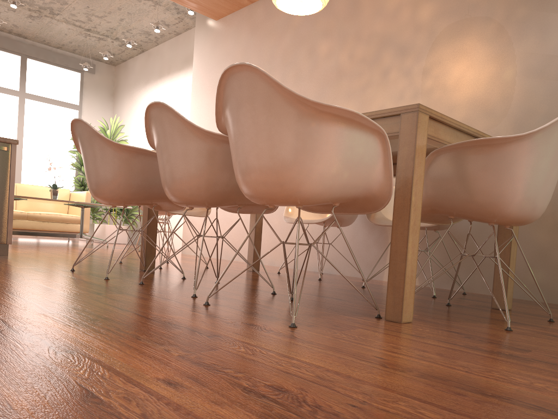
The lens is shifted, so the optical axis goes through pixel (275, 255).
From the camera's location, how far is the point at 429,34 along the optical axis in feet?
11.9

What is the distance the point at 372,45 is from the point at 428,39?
53 cm

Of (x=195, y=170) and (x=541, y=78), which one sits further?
(x=541, y=78)

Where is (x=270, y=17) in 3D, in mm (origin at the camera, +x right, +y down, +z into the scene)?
(-50, -2472, 4979)

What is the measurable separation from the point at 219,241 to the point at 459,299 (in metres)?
3.24

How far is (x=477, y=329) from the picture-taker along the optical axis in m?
1.77

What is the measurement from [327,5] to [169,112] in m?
2.95

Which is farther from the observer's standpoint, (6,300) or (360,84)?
(360,84)

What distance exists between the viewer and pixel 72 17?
7.30 m

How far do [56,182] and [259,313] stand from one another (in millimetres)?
8186

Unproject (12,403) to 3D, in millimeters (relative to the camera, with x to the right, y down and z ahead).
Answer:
(-407, 228, 745)

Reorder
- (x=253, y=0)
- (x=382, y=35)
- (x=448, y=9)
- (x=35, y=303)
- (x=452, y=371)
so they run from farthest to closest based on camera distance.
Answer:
(x=253, y=0), (x=382, y=35), (x=448, y=9), (x=35, y=303), (x=452, y=371)

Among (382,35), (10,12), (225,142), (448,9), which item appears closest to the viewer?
(225,142)

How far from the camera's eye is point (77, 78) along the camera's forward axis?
29.2 ft

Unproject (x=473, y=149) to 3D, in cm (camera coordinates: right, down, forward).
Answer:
(78, -42, 188)

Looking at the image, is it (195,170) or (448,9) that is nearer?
(195,170)

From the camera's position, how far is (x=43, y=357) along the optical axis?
1012mm

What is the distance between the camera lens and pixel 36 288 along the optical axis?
6.72 ft

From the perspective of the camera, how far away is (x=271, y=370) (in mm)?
1033

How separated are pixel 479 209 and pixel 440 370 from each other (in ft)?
3.35

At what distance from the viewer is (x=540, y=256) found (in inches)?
120

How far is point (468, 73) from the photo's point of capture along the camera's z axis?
3.41m

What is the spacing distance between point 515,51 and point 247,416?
10.9ft
